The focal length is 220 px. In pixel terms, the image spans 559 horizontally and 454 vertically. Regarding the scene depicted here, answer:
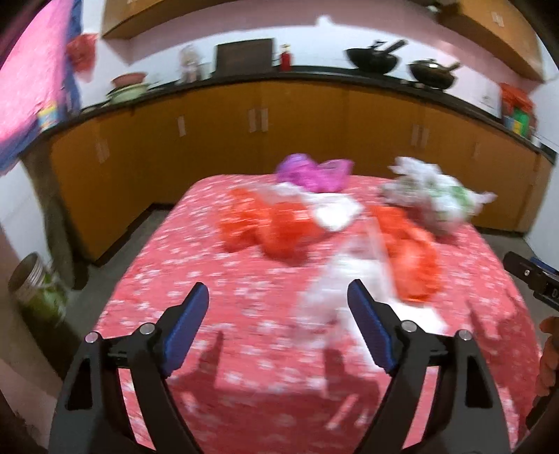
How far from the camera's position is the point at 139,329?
65 mm

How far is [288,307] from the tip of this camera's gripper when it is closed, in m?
0.074

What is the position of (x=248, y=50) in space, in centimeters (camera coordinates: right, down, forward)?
(-20.7, -119.3, 107.6)

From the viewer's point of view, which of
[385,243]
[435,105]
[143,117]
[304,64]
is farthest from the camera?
[304,64]

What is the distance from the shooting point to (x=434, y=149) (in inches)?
32.20

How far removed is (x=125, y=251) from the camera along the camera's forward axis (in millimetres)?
991

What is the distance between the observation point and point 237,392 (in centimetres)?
12.4

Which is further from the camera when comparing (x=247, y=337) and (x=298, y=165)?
(x=298, y=165)

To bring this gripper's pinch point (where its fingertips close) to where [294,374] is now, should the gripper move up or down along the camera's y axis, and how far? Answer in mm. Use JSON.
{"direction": "down", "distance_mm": 79}

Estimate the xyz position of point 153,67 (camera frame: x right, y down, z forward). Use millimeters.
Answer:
(-1052, -1331, 1191)

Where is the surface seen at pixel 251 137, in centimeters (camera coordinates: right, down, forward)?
(-13.0, -42.0, 94.6)

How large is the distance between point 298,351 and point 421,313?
131 millimetres

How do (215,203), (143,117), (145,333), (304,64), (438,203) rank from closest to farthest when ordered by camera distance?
(145,333) < (438,203) < (215,203) < (143,117) < (304,64)

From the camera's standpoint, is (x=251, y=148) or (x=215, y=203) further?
(x=251, y=148)

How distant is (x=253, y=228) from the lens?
0.815 ft

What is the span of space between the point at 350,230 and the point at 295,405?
0.752ft

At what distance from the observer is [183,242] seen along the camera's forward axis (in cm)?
27.0

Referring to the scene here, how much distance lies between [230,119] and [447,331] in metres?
1.050

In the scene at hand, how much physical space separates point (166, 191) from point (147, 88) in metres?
0.960

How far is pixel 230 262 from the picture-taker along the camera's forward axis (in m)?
0.241

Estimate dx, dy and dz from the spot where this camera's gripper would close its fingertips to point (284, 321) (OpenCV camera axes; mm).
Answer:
(5, 50, 48)

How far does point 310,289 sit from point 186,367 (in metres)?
0.139

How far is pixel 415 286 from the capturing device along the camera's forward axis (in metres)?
0.165

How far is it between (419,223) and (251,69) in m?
1.403

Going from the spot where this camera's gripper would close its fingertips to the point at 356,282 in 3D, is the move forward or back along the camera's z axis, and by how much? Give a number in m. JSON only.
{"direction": "back", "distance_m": 0.025}

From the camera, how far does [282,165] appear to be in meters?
0.355

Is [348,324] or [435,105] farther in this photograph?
[435,105]
